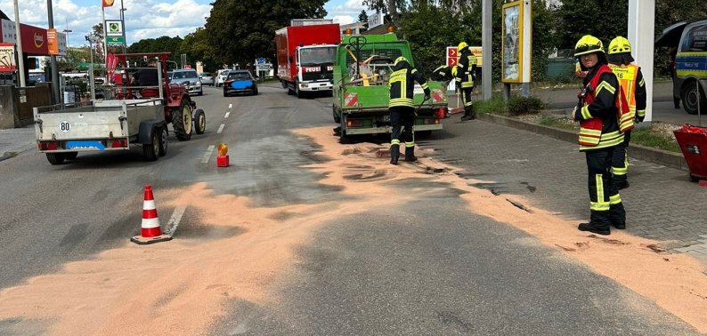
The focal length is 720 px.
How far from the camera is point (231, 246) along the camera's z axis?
22.6 feet

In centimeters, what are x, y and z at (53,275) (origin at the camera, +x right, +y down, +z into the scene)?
(-258, 92, 619)

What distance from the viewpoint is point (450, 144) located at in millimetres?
14381

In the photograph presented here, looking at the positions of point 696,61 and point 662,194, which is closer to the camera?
point 662,194

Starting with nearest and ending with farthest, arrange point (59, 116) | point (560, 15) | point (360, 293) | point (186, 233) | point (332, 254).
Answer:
point (360, 293)
point (332, 254)
point (186, 233)
point (59, 116)
point (560, 15)

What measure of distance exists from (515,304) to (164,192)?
20.6ft

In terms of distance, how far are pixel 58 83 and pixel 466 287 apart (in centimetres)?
2483

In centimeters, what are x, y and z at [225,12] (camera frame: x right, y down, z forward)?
(-1278, -1563, 7169)

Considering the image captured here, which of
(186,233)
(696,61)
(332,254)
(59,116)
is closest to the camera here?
(332,254)

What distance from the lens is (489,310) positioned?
16.2 ft

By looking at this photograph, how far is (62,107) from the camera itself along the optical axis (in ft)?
45.5

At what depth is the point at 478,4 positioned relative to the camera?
104 feet

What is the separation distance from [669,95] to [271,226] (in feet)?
63.0

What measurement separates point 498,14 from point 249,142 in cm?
1790

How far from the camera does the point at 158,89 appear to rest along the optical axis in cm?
1570

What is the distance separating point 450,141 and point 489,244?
326 inches

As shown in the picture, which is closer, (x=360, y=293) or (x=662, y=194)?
(x=360, y=293)

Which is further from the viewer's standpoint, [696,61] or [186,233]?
[696,61]

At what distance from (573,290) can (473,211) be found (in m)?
2.80

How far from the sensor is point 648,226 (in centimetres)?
718

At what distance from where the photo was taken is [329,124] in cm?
2024

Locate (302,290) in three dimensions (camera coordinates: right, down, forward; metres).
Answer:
(-0.39, 0.93, 5.46)

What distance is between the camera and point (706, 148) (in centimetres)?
850
